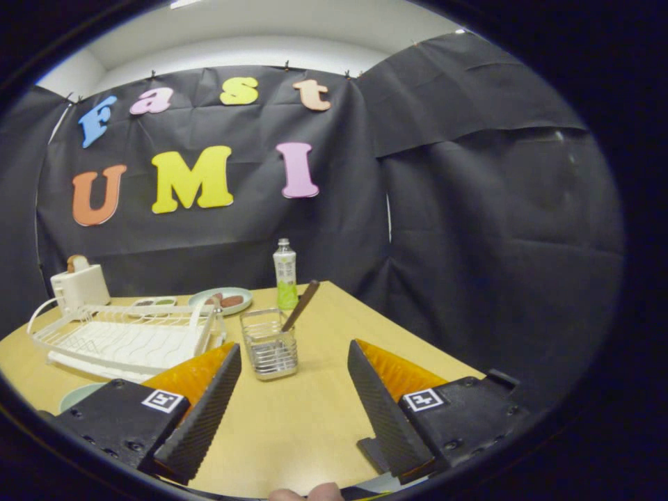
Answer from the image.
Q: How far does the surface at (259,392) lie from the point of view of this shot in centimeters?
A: 25.6 cm.
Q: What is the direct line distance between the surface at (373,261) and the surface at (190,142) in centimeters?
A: 105.4 cm.
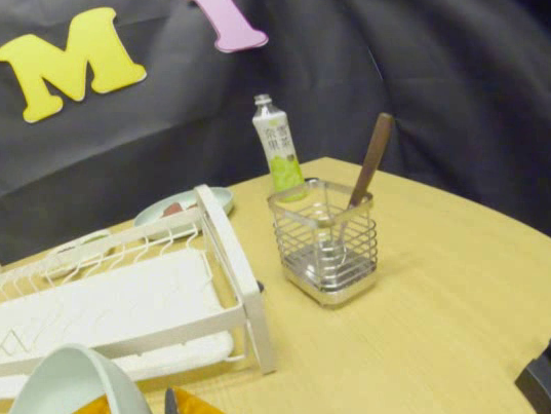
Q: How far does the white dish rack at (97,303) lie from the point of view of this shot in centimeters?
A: 36.9 cm.
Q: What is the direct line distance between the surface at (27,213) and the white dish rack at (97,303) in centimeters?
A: 52.4 cm.
